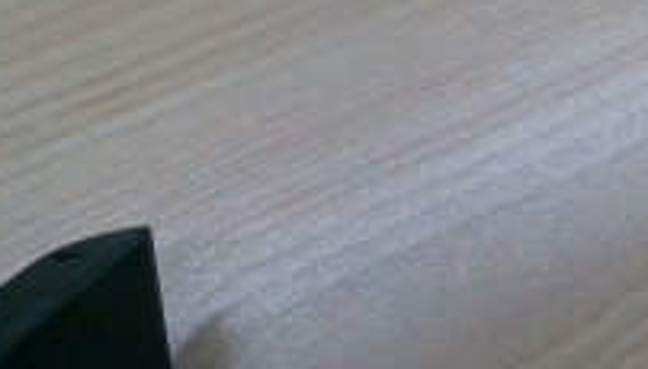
Question: Estimate the camera's range to point (559, 129). Use inches. Number only.
Answer: 4.8

Question: Along the viewing direction, how far away is point (444, 27)? Use inches. Number only.
Answer: 5.3

Question: Range to point (604, 213)? Use inches. Number only.
Answer: 4.5

Question: Give the depth of point (238, 216) relative to the camera. Use inches. Number only.
Answer: 4.8

Question: From this vantage point, how far off is point (646, 306)? Use inches. Number only.
Answer: 4.2

Question: What's the camera depth reading for point (530, 81)? Use inches. Number only.
Answer: 5.0

